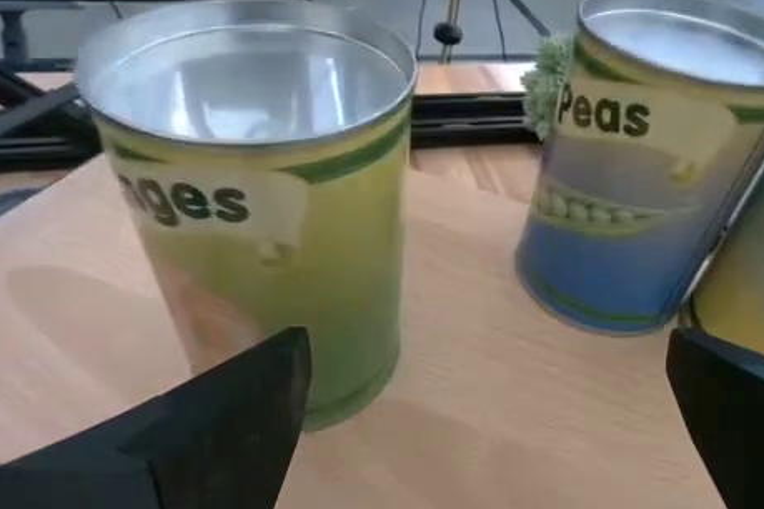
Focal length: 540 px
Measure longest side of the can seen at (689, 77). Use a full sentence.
The maximum extent of the can seen at (689, 77) is roughly 11.2 centimeters.
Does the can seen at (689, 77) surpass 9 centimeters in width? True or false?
False
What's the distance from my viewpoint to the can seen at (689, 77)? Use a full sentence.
In camera coordinates, the can seen at (689, 77) has a depth of 12.9 centimeters.
